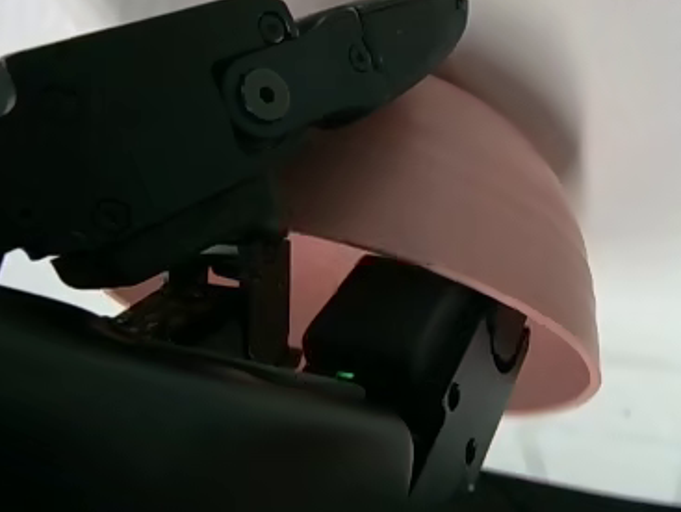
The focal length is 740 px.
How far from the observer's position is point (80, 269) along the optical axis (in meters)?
0.092

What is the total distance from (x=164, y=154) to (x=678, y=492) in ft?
1.388

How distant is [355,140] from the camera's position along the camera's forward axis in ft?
0.412

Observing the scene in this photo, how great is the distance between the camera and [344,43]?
10.2cm

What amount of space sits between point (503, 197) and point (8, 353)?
0.297 feet

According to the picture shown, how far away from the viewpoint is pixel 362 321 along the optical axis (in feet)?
0.371

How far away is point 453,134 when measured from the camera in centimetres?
13.3

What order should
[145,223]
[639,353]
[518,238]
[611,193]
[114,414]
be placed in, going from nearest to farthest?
1. [114,414]
2. [145,223]
3. [518,238]
4. [611,193]
5. [639,353]

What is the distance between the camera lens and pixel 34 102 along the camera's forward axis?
0.079 metres

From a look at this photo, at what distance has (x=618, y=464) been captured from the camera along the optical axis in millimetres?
405

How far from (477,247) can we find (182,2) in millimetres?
109

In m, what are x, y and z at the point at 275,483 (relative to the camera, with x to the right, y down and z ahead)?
(-0.006, 0.023, 0.077)

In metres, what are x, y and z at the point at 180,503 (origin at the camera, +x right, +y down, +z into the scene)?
(-0.015, 0.023, 0.070)

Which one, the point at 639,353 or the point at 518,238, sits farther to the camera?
the point at 639,353

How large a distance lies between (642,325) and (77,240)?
22.0cm

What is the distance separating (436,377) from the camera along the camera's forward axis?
11.2 cm

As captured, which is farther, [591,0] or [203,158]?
[591,0]

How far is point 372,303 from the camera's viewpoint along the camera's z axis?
0.380 feet

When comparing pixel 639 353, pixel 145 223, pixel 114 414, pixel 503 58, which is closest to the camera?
pixel 114 414

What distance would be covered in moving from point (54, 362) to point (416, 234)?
65 millimetres

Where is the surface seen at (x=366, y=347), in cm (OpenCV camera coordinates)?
(0.4, 1.4, 11.0)

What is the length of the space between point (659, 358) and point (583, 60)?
15.8 centimetres

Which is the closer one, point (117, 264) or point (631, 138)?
point (117, 264)
